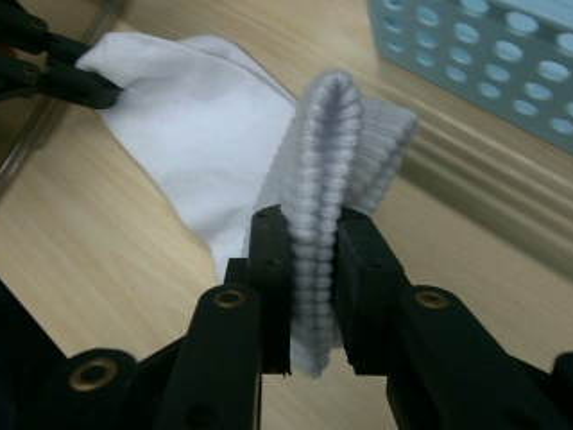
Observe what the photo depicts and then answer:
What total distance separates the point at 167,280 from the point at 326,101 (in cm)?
15.5

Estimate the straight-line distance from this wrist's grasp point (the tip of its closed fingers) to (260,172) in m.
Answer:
0.10

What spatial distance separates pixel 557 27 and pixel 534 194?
3.27 inches

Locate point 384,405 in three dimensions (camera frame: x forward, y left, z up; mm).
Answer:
(174, -43, -85)

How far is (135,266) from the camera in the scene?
0.719ft

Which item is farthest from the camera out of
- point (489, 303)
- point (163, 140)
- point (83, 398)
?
point (163, 140)

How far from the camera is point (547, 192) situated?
17.0 cm

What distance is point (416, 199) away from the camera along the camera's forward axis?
0.18m

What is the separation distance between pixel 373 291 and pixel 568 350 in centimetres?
13.5

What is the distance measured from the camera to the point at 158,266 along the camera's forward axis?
0.21 metres

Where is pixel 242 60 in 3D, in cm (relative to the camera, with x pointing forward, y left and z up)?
(21.6, 2.5, 8.6)

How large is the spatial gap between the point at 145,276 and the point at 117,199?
0.167 ft

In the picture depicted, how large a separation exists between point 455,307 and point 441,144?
5.24 inches

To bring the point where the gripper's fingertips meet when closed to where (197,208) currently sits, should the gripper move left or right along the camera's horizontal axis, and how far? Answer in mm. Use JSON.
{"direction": "left", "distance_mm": 51}

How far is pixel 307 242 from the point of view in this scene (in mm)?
96

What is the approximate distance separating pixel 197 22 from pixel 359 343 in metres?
0.22

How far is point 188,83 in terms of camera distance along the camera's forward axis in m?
0.21

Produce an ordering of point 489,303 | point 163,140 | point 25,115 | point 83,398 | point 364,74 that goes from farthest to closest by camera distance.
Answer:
point 25,115 > point 163,140 > point 364,74 > point 489,303 > point 83,398

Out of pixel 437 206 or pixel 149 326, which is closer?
pixel 437 206

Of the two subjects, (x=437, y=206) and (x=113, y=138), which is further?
(x=113, y=138)

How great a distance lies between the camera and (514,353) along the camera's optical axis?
0.16 meters

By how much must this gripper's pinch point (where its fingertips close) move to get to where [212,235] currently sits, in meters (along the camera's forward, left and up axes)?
(0.089, 0.044, -0.004)

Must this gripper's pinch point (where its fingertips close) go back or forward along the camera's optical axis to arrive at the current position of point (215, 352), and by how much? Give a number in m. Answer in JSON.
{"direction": "back", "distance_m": 0.056}

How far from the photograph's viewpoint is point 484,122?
18.0 cm

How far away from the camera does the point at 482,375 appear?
0.173 ft

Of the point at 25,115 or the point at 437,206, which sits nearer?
the point at 437,206

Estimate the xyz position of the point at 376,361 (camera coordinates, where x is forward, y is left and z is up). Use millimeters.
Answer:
(77, -18, -29)
